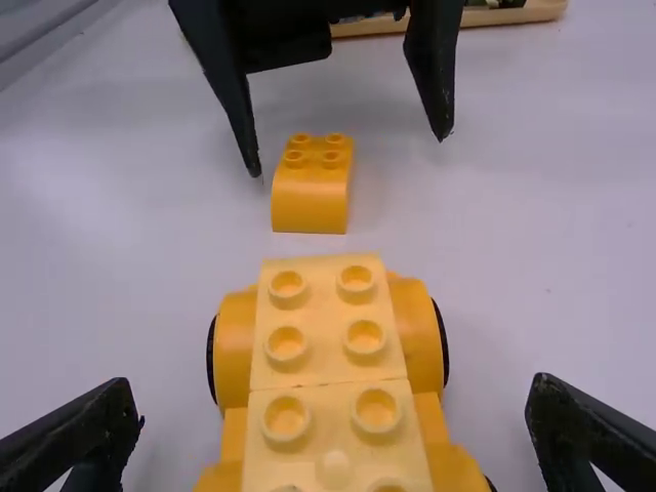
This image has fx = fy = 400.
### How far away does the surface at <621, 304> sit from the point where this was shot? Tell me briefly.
From the viewpoint of this photo, the surface at <621, 304> is 13.7 centimetres away.

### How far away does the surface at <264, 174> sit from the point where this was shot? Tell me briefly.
From the viewpoint of this photo, the surface at <264, 174> is 21.1 centimetres away.

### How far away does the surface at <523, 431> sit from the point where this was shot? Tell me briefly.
From the viewpoint of this photo, the surface at <523, 431> is 10.8 centimetres away.

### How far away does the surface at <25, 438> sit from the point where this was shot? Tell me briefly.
From the viewpoint of this photo, the surface at <25, 438> is 6.6 centimetres away.

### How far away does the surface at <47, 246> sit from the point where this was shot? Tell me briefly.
From the viewpoint of this photo, the surface at <47, 246> is 17.7 centimetres away.

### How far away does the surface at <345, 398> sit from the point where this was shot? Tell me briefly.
From the viewpoint of this photo, the surface at <345, 398> is 7.6 centimetres away.

